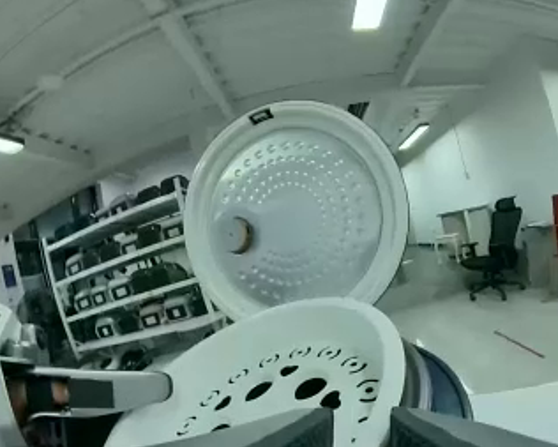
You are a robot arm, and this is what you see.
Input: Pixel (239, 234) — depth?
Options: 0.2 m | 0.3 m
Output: 0.3 m
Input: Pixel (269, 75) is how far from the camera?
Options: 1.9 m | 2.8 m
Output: 2.8 m
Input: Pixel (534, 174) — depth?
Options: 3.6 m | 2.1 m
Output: 2.1 m
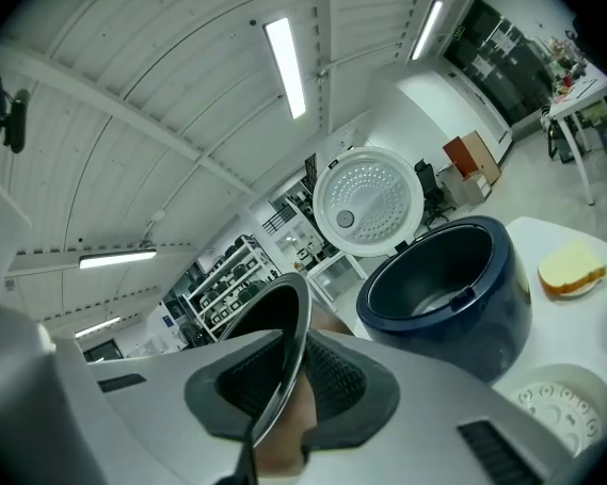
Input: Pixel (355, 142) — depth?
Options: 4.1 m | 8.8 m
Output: 4.1 m
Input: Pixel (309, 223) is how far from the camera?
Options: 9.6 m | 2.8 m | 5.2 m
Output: 5.2 m
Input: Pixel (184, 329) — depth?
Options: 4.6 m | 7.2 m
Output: 4.6 m
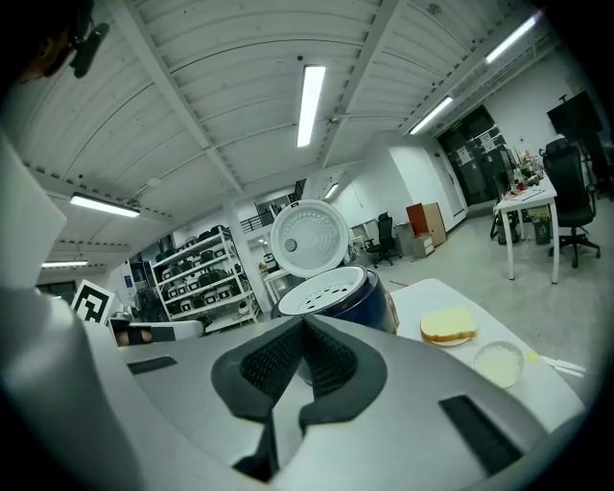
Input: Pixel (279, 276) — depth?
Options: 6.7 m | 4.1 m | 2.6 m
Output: 2.6 m
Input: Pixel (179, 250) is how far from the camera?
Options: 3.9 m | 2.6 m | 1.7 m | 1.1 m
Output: 2.6 m
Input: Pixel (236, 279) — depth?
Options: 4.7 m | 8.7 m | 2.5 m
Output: 2.5 m
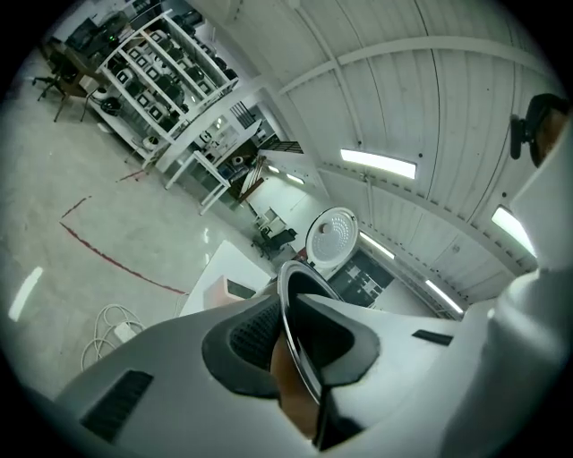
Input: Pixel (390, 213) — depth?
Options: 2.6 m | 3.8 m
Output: 2.6 m
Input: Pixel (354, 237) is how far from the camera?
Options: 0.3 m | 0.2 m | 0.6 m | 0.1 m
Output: 0.6 m
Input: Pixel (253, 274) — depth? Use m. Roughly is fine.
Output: 0.6 m
